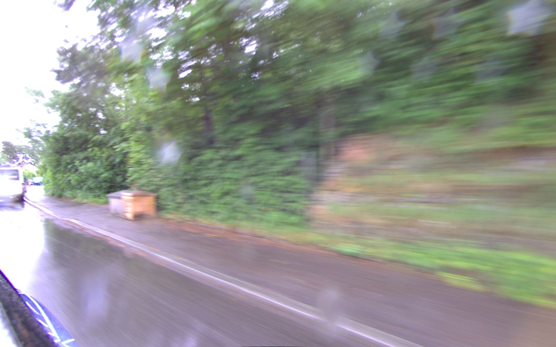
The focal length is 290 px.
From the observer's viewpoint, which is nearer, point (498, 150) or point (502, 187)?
point (502, 187)

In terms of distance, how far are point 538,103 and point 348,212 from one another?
119 inches

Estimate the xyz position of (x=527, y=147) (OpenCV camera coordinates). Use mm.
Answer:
(3358, -326, 3817)

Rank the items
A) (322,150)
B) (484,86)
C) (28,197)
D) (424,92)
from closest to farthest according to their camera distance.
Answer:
(484,86) → (424,92) → (322,150) → (28,197)

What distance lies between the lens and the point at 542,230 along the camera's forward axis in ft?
10.9

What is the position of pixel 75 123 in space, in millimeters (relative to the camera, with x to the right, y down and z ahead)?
(-10394, -2505, 15177)

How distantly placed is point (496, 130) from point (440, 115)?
0.77 meters

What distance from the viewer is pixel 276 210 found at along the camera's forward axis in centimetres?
640

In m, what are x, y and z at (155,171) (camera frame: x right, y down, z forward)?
(-4.06, -0.04, 9.88)

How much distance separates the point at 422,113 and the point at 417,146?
692 millimetres

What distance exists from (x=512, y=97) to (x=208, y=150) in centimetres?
656

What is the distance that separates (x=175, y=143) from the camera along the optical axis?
32.0 ft

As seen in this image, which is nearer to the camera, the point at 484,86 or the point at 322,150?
the point at 484,86

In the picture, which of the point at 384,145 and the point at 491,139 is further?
the point at 384,145

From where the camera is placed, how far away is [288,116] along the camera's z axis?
275 inches

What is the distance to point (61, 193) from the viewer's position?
58.3ft

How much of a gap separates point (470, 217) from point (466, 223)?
0.10 meters

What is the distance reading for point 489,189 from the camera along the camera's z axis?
12.7 feet

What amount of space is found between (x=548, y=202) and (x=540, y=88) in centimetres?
178

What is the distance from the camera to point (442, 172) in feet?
14.3

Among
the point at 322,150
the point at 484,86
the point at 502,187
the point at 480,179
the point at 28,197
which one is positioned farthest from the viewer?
the point at 28,197

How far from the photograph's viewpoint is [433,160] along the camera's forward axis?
14.6 feet

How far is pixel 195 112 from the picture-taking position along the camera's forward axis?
871cm
